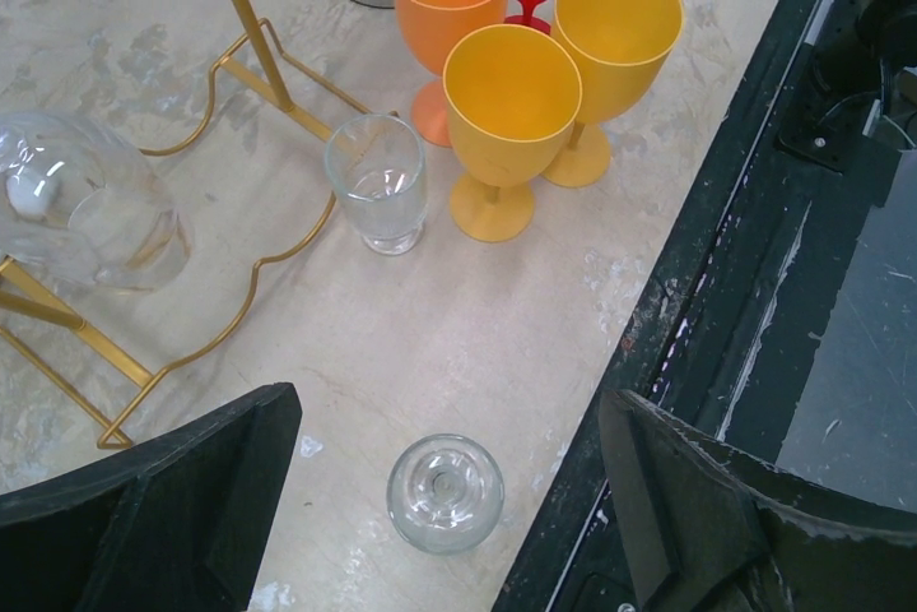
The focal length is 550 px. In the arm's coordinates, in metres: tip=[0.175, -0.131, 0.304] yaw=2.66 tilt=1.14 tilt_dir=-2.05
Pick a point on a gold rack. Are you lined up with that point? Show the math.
Gold rack: pixel (41, 311)
Where the gripper would land if lowered vertically: (458, 443)
Error right in the image ≈ -0.272 m
Error up in the image ≈ 0.081 m
Image right, in the arm's axes = (cos(yaw), sin(yaw)) = (cos(2.66), sin(2.66)) = (-0.886, 0.463)
Image up, in the arm's axes = (-sin(yaw), cos(yaw)) = (-0.463, -0.886)
Move = error right × image right + error up × image up = -0.272 × (-0.886, 0.463) + 0.081 × (-0.463, -0.886) = (0.203, -0.198) m
New position = tip + move = (0.175, -0.131) + (0.203, -0.198) = (0.378, -0.329) m
Distance to move = √(0.203² + (-0.198)²) = 0.284 m
Lined up (within 0.02 m)? 0.284 ≥ 0.02, so no
